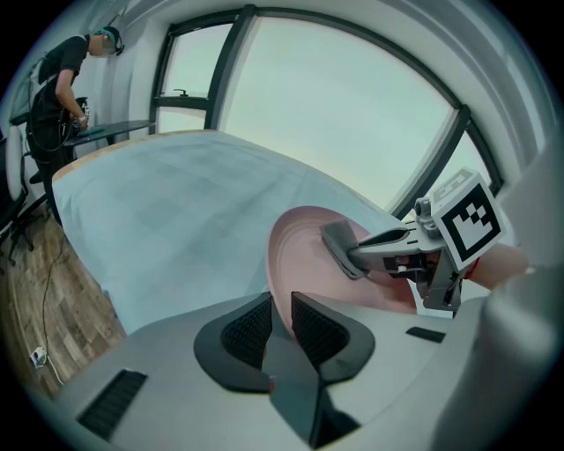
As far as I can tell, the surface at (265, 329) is 3.5 in from the camera.
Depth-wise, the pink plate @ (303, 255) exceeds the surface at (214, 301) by 3.0 in.
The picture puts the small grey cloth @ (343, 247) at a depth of 7.6 in.
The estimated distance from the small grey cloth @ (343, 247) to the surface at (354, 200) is 15.1 in.
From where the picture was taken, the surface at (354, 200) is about 19.3 in away.
